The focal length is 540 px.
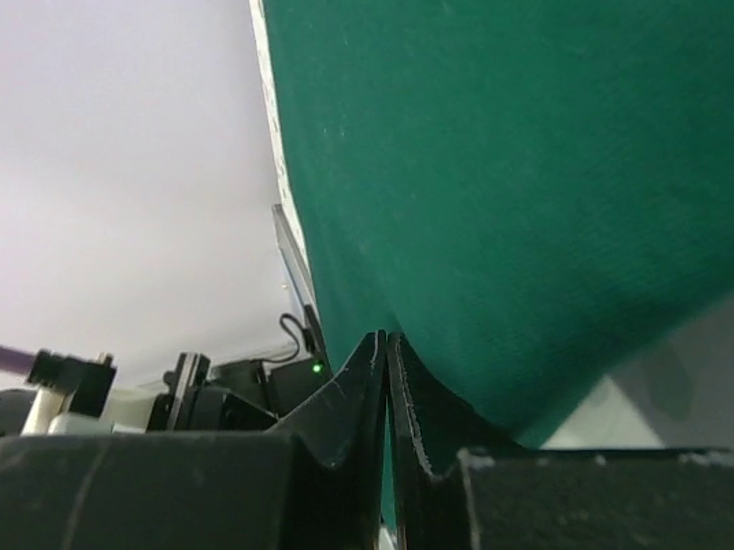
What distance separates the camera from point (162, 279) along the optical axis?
2.665 feet

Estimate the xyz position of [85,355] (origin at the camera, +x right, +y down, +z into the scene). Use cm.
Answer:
(-43.4, 12.4, 84.5)

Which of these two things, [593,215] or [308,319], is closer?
[593,215]

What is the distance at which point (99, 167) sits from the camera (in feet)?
2.211

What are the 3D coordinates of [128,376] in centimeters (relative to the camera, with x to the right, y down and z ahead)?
(-39.6, 16.9, 90.7)

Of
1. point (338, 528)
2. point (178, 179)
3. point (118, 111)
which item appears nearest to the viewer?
point (338, 528)

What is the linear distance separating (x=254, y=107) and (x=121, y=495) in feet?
2.297

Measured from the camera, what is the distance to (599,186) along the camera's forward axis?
93 millimetres

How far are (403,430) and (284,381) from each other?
0.523 metres

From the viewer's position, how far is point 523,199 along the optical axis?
11.1cm

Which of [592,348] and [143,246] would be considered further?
[143,246]

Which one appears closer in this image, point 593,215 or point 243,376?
point 593,215

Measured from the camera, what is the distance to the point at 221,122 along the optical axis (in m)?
0.684

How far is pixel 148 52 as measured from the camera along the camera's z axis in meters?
0.607

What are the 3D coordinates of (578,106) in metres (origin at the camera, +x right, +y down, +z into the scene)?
(0.038, -0.030, 0.094)

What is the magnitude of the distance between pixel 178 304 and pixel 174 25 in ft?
1.366

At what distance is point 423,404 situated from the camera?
91 millimetres

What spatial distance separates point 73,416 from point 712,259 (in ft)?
0.523

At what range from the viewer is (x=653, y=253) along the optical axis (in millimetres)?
87

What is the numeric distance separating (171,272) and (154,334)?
0.409 feet

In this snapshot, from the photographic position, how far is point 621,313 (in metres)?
0.097

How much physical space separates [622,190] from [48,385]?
0.156 meters

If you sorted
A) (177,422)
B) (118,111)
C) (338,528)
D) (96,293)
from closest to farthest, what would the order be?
(338,528) → (177,422) → (118,111) → (96,293)
